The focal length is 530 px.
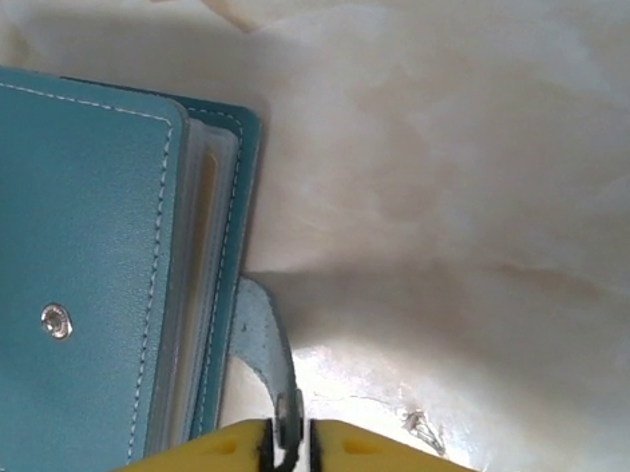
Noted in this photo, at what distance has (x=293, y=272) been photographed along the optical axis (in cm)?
13.1

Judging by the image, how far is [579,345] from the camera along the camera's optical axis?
4.62 inches

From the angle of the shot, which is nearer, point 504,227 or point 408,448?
point 408,448

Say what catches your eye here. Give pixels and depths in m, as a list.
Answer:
- card holder (62, 281): 0.112 m

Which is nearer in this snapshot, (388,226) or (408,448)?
(408,448)

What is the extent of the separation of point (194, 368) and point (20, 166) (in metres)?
0.06

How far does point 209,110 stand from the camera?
12.8 cm

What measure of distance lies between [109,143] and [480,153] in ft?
0.26

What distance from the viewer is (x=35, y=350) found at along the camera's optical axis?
0.12 m

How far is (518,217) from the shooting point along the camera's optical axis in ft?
0.38

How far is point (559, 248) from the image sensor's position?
0.378 ft

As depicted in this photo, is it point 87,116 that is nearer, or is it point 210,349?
point 87,116

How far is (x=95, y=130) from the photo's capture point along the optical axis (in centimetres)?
10.3

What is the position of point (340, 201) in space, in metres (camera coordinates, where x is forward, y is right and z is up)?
(0.125, 0.006, 0.008)

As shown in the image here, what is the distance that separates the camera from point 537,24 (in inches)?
4.33

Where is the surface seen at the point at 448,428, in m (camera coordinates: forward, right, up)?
(0.127, 0.032, -0.047)

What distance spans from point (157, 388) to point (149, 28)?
0.288 ft

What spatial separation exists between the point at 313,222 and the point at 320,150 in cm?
1.7
